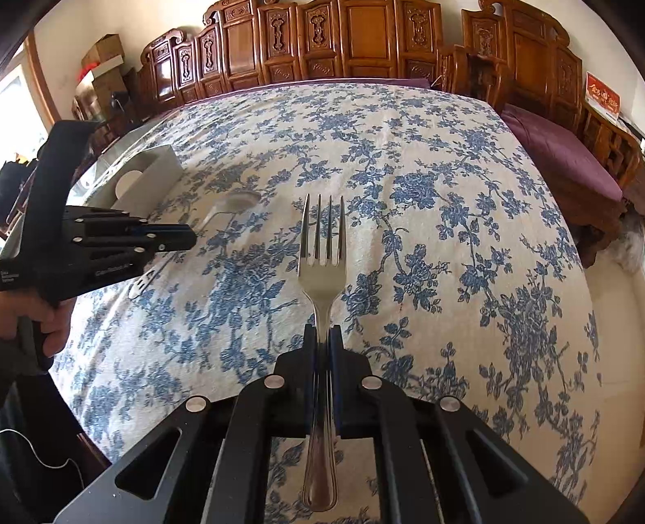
the spot at pixel [216, 293] camera depth: 19.3cm
depth to the spot at pixel [254, 64]: 104.5cm
the spot at pixel [376, 214] camera range: 22.2cm
the spot at pixel [243, 353] distance to camera: 16.1cm
viewer distance to the spot at pixel [397, 375]: 14.0cm
the spot at pixel [125, 186] depth: 29.9cm
